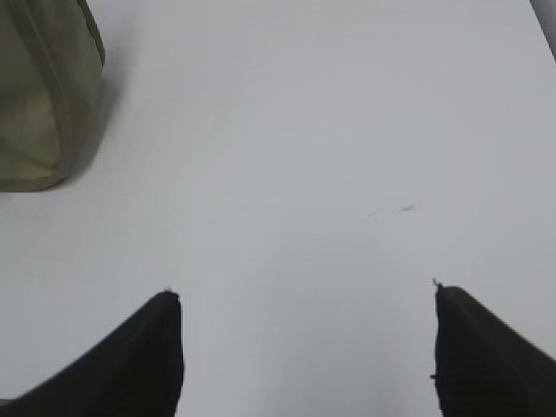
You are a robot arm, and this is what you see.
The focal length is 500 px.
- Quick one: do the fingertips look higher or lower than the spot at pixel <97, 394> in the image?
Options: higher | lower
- higher
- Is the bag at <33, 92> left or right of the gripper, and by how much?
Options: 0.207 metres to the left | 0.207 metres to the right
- 0.207 metres to the left
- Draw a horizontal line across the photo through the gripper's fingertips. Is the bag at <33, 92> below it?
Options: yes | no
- no
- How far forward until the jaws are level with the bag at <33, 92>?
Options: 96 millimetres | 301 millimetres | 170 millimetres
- 301 millimetres
